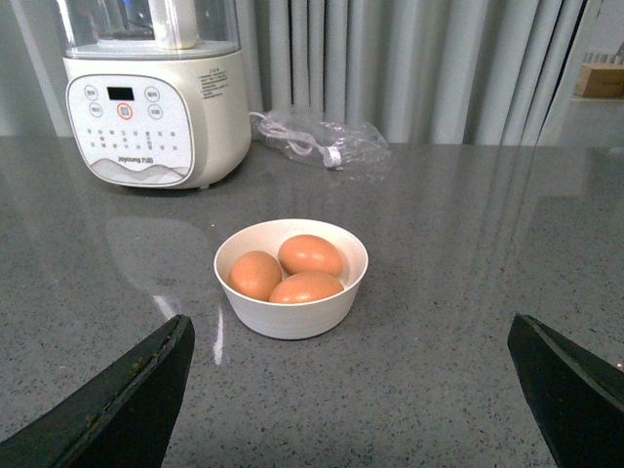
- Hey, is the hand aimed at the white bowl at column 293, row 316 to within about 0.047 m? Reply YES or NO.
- NO
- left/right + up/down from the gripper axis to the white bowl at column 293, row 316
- Left 2.1 cm, then down 10.7 cm.
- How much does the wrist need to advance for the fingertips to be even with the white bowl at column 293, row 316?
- Approx. 12.6 cm.
